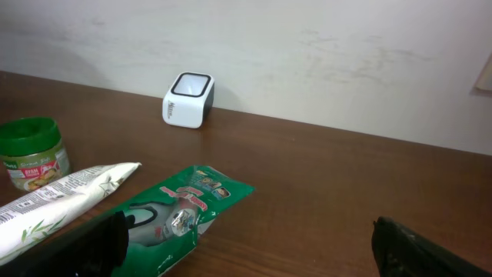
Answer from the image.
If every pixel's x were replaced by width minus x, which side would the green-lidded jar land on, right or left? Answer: Right.
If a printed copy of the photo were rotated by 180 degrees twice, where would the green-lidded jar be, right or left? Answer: Left.
